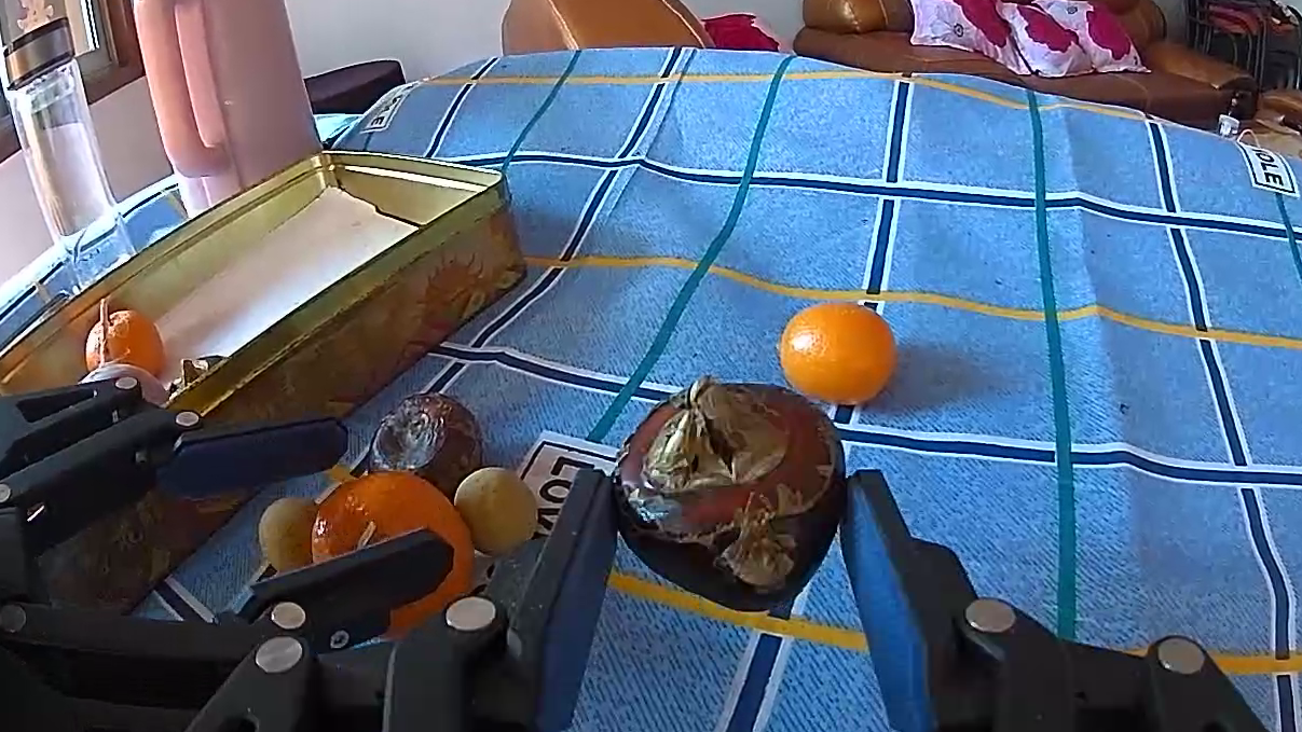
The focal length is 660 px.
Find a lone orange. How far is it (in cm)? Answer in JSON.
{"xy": [838, 354], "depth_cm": 22.0}
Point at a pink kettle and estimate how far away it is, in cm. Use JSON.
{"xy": [221, 60], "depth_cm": 35.3}
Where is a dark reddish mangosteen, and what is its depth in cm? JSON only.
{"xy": [734, 492], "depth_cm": 10.7}
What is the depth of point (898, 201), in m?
0.326
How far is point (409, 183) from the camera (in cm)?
35.1
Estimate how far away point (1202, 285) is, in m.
0.256
